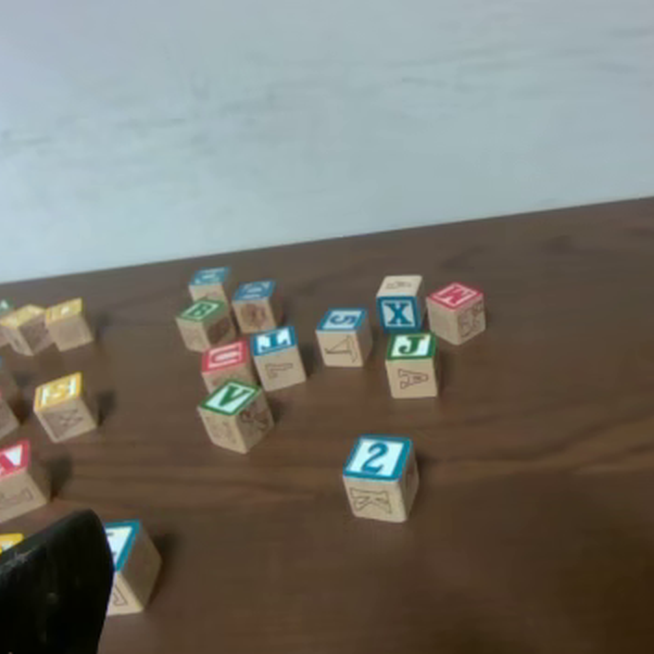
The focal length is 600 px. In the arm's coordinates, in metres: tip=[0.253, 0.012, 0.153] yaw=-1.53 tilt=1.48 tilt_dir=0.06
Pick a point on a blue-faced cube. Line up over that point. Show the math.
Blue-faced cube: pixel (341, 332)
Going straight down, the gripper lands: below the picture
Gap right in the picture: about -0.058 m
Gap up in the picture: about 0.291 m
Picture right, in the arm's axes = (cos(yaw), sin(yaw)) = (cos(-1.53), sin(-1.53)) = (0.041, -0.999)
Picture up, in the arm's axes = (-sin(yaw), cos(yaw)) = (0.999, 0.041)
Move = gap right * picture right + gap up * picture up = -0.058 * (0.041, -0.999) + 0.291 * (0.999, 0.041) = (0.288, 0.070) m
Goal = tip + move = (0.253, 0.012) + (0.288, 0.070) = (0.541, 0.082) m
Length of the move = sqrt(0.288^2 + 0.070^2) = 0.296 m
Lined up before moving (within 0.02 m)? 0.296 >= 0.02, so no
